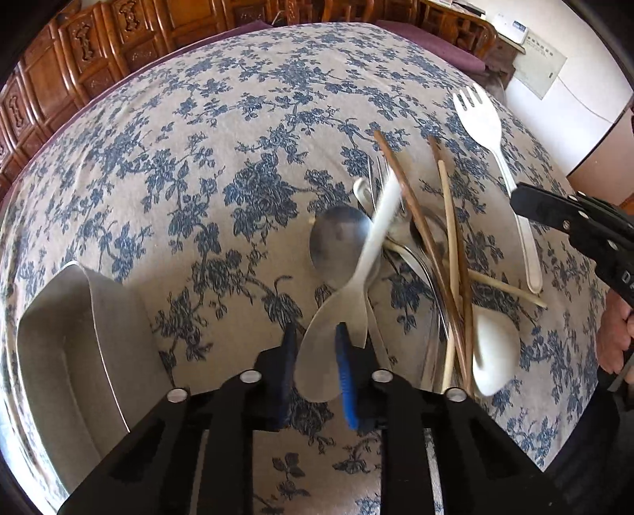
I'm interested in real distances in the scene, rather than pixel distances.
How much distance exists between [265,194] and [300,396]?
0.425ft

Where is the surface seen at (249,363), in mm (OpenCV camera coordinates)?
(-37, 52, 124)

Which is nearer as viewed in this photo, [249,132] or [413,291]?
[413,291]

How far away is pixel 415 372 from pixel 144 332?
0.162 meters

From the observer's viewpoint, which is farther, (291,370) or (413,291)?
(413,291)

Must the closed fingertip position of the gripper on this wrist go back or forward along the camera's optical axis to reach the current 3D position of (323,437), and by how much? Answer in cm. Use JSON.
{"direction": "back", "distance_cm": 1.9}

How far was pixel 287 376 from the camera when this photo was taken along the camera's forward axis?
8.2 centimetres

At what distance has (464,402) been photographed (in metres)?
0.059

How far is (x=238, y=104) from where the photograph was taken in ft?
0.646

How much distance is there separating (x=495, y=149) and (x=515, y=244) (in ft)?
0.329

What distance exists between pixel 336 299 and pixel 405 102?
23.3cm

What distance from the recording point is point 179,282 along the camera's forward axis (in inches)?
5.42

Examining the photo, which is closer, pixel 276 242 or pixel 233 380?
pixel 233 380

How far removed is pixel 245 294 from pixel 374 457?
12.3 centimetres

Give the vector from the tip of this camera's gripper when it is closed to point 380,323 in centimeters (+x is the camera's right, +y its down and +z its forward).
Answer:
(3.7, -0.4, 0.3)

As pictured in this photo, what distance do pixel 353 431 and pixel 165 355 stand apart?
120mm

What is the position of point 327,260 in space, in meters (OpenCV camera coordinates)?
(0.006, -0.005, 0.136)

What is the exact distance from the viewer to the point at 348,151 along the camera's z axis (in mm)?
176

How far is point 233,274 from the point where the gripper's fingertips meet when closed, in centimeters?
6.0

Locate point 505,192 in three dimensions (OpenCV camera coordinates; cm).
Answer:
(18.2, -7.5, 17.4)

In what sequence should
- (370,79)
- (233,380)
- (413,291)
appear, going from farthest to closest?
(370,79) → (413,291) → (233,380)

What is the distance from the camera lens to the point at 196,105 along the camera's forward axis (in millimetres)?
202

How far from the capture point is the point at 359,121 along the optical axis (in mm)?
191

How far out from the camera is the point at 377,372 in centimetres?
7.9

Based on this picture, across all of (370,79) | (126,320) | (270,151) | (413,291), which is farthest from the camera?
(370,79)

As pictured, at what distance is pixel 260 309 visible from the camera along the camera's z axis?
0.441 ft

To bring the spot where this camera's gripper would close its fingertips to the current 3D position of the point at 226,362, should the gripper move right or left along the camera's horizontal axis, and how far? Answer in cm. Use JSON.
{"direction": "left", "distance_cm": 5.1}
